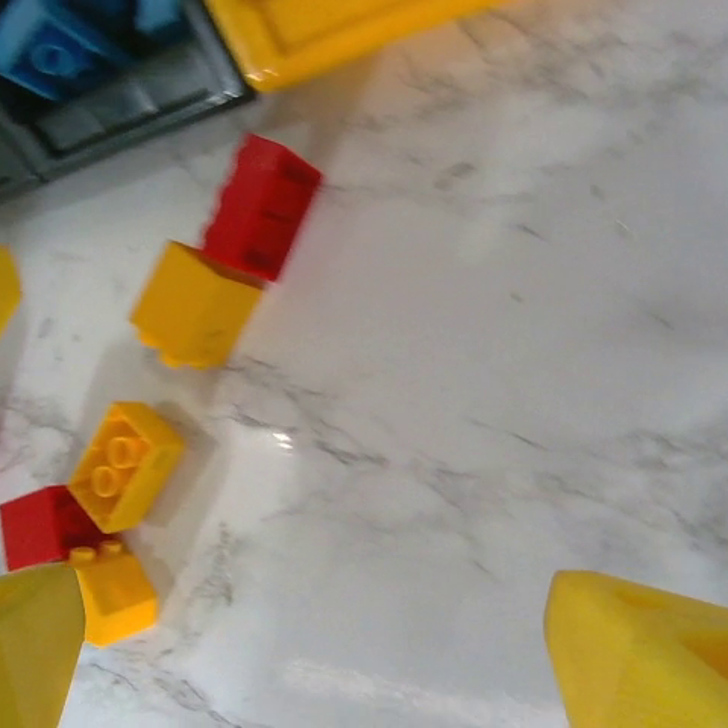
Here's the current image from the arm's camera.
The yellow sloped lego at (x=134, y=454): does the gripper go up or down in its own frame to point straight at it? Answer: Down.
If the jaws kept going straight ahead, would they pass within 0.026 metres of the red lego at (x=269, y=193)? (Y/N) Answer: N.
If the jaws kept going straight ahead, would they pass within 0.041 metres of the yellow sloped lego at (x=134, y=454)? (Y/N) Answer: N.
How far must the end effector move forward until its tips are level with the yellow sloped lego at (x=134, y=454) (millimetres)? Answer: Roughly 145 millimetres.
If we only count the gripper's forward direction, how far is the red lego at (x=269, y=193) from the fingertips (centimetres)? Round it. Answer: Roughly 15 centimetres.
